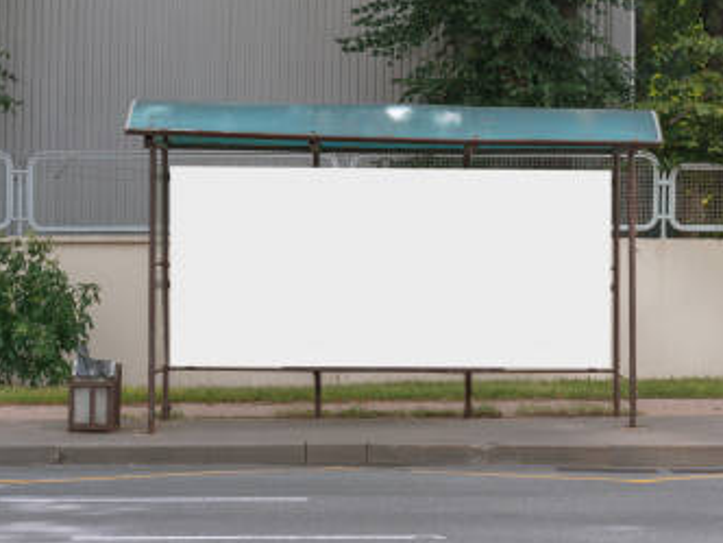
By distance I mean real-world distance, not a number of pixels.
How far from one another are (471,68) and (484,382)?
535cm

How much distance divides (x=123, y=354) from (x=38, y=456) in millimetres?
5541

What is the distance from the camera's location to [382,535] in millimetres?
8158

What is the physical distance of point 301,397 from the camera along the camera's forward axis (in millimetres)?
15955

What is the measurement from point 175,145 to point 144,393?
3516 mm

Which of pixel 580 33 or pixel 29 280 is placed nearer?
pixel 29 280

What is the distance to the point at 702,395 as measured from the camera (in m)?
15.9

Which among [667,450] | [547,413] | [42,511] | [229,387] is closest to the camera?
[42,511]

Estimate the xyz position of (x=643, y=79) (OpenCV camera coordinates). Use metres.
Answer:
(5.40, -3.67, 26.86)

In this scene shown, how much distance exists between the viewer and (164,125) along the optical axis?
12.7 m

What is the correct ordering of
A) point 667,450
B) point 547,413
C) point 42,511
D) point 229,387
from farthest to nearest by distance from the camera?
point 229,387
point 547,413
point 667,450
point 42,511

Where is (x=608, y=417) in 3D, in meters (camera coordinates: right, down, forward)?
(2.49, 1.47, 14.14)

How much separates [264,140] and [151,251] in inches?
60.5

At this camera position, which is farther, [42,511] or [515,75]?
[515,75]

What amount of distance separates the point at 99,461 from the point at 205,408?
3.00m

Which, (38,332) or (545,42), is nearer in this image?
(38,332)

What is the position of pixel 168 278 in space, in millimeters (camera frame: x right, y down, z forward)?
(-1935, 65, 14229)

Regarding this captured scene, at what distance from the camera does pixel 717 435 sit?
12765 millimetres

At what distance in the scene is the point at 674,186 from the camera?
17.5m

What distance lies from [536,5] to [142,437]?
9755 mm

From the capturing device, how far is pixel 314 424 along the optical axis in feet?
45.1

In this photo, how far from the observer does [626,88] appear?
20.5 meters

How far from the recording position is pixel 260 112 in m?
12.9
